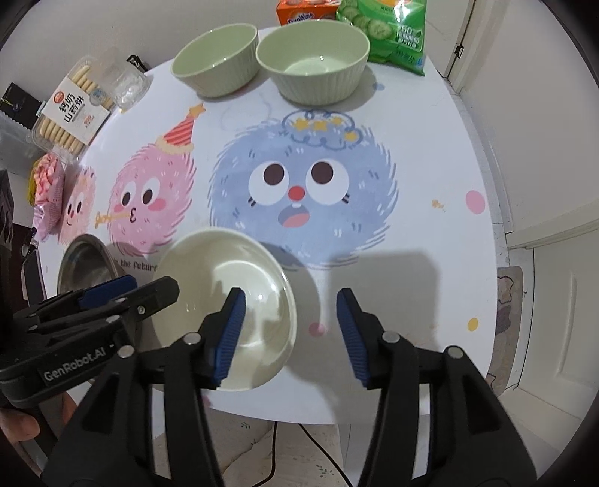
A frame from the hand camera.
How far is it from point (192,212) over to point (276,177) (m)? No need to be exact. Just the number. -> 0.09
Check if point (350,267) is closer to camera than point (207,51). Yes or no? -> yes
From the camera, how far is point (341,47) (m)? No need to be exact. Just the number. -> 0.20
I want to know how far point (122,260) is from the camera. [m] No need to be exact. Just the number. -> 0.23
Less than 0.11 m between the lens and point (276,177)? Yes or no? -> no
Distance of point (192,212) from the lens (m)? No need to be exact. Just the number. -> 0.22
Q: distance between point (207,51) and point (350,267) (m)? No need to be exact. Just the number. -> 0.34
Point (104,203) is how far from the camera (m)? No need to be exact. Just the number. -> 0.26
